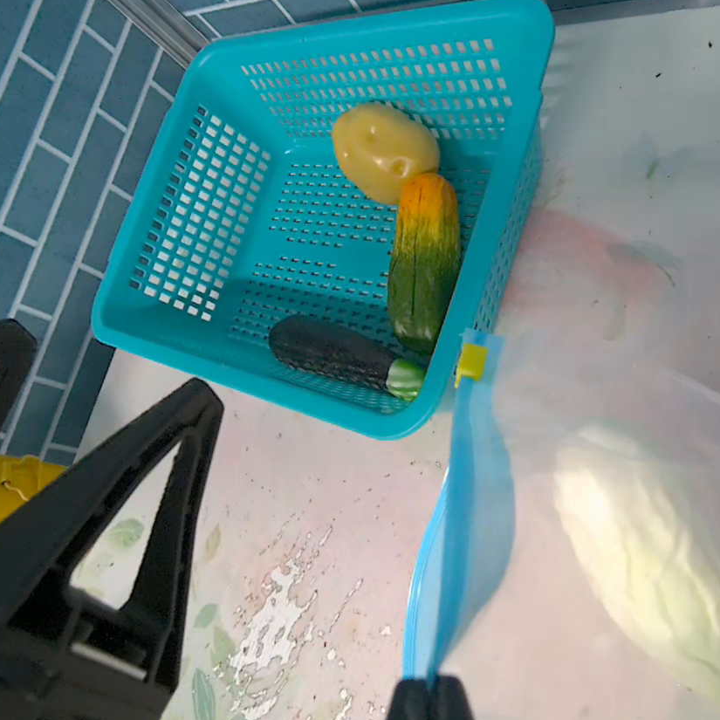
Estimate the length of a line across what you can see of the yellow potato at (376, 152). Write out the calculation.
Real size: about 6.3 cm
Opposite edges: (347, 177), (414, 121)
Apparent size = sqrt((414 - 347)^2 + (177 - 121)^2) = 87 px
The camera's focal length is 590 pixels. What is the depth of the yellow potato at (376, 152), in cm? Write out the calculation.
Distance from the camera = focal length * real size / apparent size = 590 * 6.3 / 87 = 42.7 cm
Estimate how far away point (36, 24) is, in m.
0.592
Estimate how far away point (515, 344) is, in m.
0.416
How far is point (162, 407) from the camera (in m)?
0.150
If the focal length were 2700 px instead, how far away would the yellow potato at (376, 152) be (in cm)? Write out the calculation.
Distance from the camera = focal length * real size / apparent size = 2700 * 6.3 / 87 = 195.5 cm
